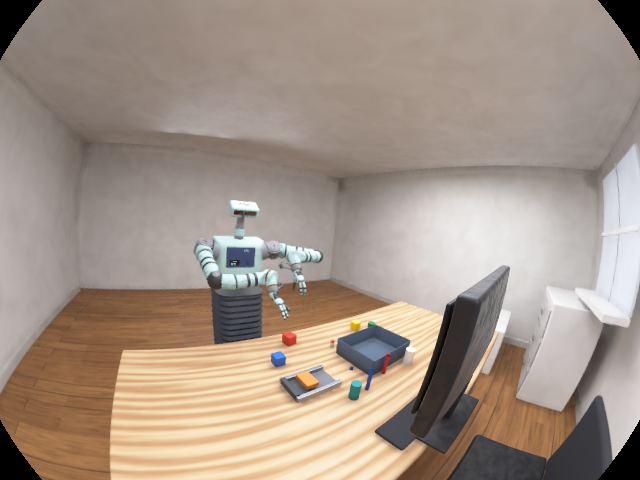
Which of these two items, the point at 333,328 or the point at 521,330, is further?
the point at 521,330

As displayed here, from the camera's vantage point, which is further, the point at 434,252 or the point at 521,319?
the point at 434,252

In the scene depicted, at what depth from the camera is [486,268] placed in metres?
2.667

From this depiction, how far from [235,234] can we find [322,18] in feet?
4.678

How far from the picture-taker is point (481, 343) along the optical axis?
0.434 m

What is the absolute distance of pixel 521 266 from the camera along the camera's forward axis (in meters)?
2.206

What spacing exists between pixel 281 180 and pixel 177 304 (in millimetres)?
3155

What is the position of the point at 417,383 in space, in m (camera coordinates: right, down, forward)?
(0.447, 0.657, 0.797)

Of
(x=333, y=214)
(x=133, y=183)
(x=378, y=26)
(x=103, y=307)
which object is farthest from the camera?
(x=333, y=214)

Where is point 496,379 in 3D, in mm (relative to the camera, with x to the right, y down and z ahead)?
(1883, 1488, 1485)

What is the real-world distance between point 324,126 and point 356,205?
2712 millimetres

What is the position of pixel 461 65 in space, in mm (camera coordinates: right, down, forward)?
(950, -1171, 936)

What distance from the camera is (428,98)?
57.88 inches

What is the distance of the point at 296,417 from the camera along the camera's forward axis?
0.601 metres

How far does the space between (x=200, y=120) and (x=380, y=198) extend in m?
3.577

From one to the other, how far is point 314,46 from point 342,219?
4383 mm

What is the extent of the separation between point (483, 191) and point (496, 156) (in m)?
0.658

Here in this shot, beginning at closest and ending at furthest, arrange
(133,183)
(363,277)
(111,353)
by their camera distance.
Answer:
(111,353)
(133,183)
(363,277)

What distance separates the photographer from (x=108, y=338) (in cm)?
148.5

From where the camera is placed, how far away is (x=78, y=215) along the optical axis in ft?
7.076

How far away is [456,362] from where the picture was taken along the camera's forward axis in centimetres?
30.1

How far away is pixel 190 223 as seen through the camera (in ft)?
11.611
